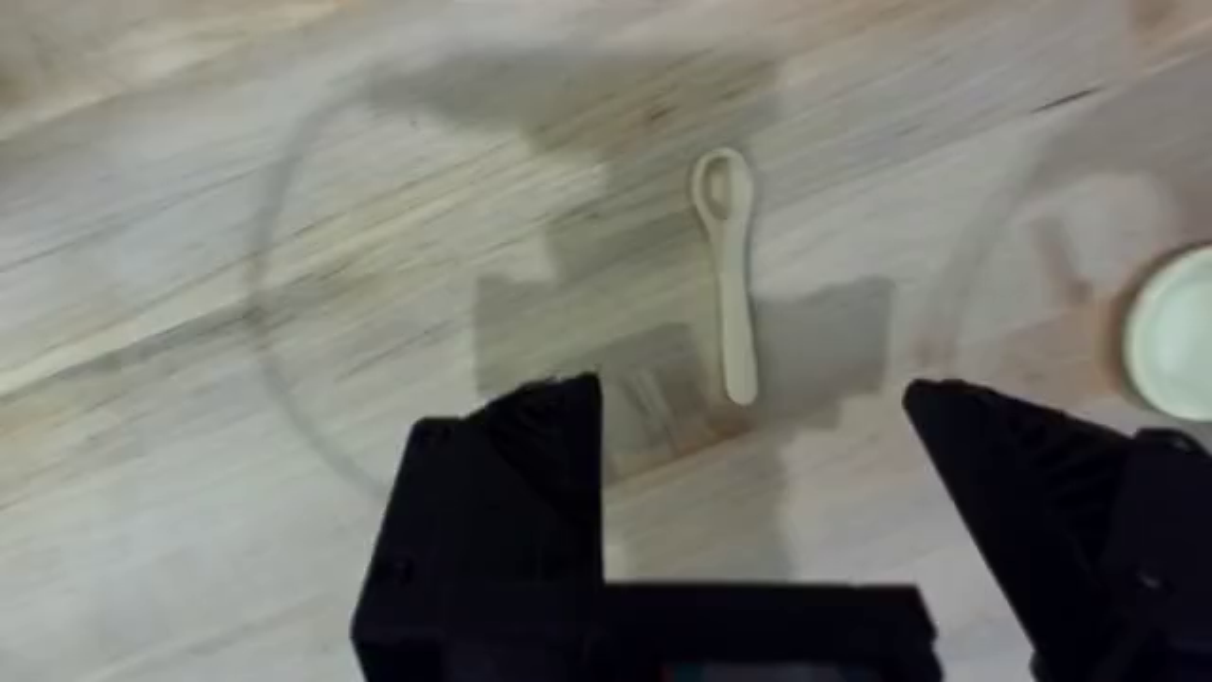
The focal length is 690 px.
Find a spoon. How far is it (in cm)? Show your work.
Pixel: (726, 266)
Edges: (721, 148), (726, 394)
Apparent span = √((726 − 721)² + (394 − 148)²) = 246 px
Physical span ≈ 10.7 cm
Distance = focal length × physical span / apparent span = 690 × 10.7 / 246 = 30.0 cm
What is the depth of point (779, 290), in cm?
30.4
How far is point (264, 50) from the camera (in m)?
0.274
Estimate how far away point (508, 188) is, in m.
0.289
